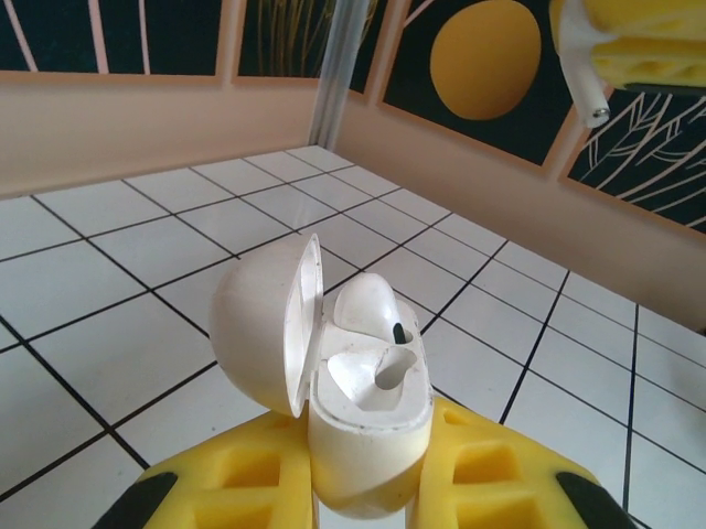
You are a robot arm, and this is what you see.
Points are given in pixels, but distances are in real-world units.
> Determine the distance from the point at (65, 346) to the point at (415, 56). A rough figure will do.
The straight-line distance between the point at (65, 346) and the point at (415, 56) is 69 centimetres.
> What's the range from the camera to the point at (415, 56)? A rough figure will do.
From the look of it, the point at (415, 56) is 75 centimetres from the camera.
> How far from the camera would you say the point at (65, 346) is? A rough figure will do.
The z-distance from the camera to the point at (65, 346) is 31 centimetres.
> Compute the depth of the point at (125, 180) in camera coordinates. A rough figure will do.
From the viewpoint of this photo, the point at (125, 180) is 53 centimetres away.
